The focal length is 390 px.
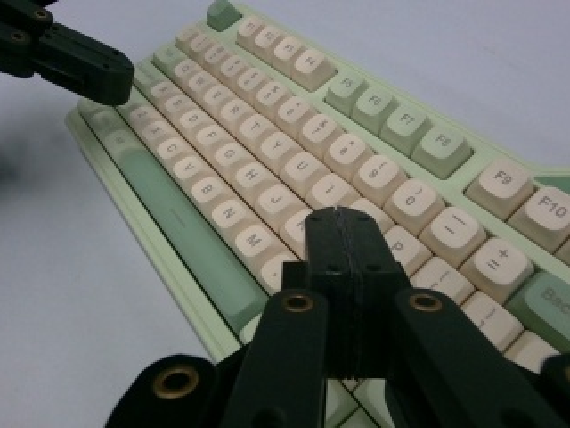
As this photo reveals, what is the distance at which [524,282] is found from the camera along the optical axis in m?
0.126

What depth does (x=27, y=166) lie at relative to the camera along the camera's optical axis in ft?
0.874

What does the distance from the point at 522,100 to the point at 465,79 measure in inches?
1.36

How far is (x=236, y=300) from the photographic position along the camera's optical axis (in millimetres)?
147

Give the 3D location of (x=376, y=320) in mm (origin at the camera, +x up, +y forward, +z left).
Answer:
(-20, 74, -18)

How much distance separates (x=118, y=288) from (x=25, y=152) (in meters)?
0.149

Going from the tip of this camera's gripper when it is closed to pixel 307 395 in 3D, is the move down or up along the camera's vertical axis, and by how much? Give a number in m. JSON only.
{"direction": "down", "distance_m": 0.016}

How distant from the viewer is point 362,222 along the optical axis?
9.8 centimetres

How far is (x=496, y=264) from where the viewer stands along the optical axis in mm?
126

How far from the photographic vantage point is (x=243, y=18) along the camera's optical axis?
258 mm

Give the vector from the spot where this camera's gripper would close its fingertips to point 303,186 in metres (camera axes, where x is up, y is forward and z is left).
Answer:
(0.018, 0.057, 0.006)

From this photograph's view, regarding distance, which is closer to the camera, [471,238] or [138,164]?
[471,238]

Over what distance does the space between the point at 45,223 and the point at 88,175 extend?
0.038 m

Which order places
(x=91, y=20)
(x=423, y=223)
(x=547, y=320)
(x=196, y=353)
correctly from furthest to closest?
(x=91, y=20) > (x=196, y=353) > (x=423, y=223) > (x=547, y=320)

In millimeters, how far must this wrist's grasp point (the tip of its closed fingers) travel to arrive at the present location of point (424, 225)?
50

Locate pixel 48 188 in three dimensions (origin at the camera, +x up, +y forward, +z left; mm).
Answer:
(16, 249, 148)

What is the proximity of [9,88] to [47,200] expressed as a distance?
0.512ft

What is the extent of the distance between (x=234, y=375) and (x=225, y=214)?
11.3cm

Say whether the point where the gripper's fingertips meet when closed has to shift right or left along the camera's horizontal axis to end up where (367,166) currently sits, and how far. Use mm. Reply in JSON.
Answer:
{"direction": "right", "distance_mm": 21}

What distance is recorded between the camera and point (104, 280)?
20.0 cm

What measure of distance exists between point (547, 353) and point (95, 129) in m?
0.240

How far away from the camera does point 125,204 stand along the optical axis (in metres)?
0.196

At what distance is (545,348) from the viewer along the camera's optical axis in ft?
0.366

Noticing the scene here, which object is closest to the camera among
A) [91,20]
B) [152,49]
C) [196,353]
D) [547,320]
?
[547,320]

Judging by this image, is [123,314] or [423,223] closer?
[423,223]

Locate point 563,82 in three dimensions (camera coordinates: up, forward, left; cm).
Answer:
(7.3, 20.7, -15.5)

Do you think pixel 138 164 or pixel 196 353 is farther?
pixel 138 164
